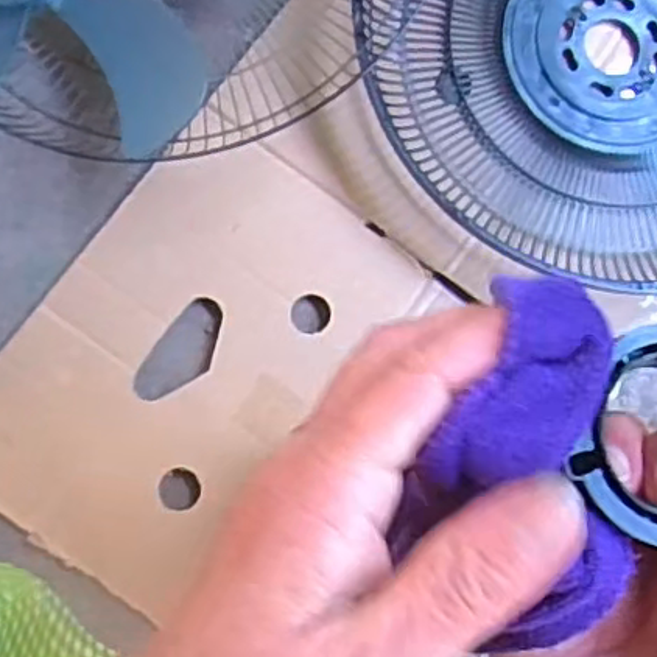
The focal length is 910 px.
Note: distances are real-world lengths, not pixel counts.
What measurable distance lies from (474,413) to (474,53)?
53.6 cm

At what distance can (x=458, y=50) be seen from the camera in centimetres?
67.9

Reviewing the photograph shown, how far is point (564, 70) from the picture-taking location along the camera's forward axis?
2.234 feet

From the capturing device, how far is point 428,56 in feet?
2.231

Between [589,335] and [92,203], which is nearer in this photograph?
[589,335]

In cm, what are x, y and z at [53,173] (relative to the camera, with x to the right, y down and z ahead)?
(-19.5, -11.1, 65.9)

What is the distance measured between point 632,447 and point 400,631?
80 millimetres

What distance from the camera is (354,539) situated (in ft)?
0.639

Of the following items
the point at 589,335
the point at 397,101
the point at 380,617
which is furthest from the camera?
the point at 397,101

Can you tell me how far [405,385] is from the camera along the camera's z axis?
0.202m

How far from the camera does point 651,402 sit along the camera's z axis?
665 millimetres

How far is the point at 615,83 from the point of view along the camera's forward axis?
68.1 centimetres

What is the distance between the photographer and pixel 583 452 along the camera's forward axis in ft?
0.676

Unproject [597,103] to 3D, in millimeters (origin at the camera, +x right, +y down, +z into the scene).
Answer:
(207, -173, 681)

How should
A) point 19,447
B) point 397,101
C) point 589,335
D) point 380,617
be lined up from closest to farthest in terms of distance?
point 380,617 → point 589,335 → point 19,447 → point 397,101

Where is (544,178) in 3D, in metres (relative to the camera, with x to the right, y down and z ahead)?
(0.164, -0.114, 0.678)

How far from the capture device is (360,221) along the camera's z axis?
663mm

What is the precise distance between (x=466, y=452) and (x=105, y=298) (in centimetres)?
46.7

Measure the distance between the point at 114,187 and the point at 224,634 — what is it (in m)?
0.524

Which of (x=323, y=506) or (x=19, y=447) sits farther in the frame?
(x=19, y=447)

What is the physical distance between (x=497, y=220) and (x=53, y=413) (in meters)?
0.336

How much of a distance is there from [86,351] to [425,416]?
0.453m

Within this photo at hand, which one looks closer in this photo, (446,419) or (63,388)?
(446,419)
